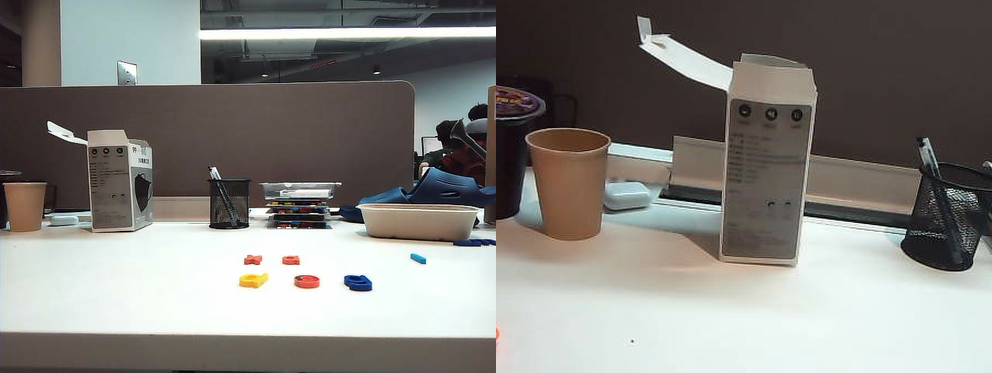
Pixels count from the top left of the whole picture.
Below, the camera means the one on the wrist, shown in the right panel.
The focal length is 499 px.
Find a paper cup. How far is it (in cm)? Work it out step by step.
Position in the image: (568, 181)
Edge pixels: (568, 128), (568, 240)
Span in pixels = 240 − 128 = 112 px
Actual span ≈ 11.0 cm
Depth = focal length × actual span / span in pixels = 499 × 11.0 / 112 = 49.0 cm
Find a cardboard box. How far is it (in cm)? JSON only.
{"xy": [768, 173], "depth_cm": 45.8}
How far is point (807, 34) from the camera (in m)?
0.65
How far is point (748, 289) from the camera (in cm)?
45.7
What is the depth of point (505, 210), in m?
0.51
